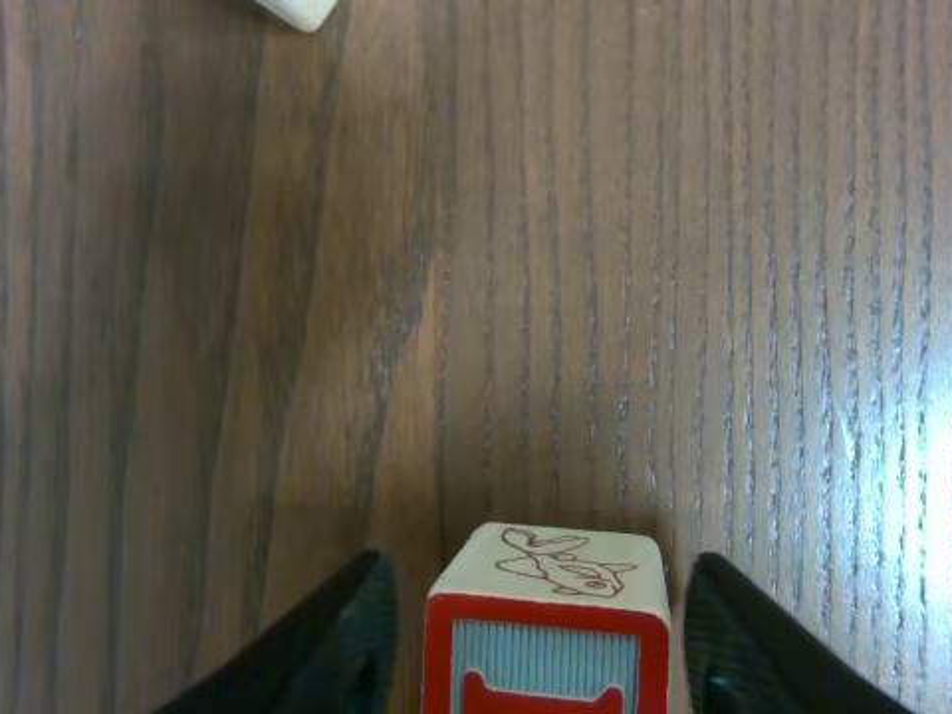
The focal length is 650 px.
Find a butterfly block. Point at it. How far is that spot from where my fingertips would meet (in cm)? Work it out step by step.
Where the fingertips would meet: at (528, 586), depth ~ 9.5 cm
Butterfly block: at (550, 611), depth ~ 7.5 cm
Ahead = object depth - fingertip depth = 7.5 - 9.5 = -2.0 cm
Right of the fingertips ~ 0.3 cm
Down from the fingertips ~ -0.4 cm
Total distance = sqrt(ahead**2 + right**2 + down**2) = sqrt((-2.0)**2 + 0.3**2 + (-0.4)**2) = 2.1 cm
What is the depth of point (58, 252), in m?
0.118
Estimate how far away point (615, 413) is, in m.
0.103
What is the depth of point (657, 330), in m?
0.102
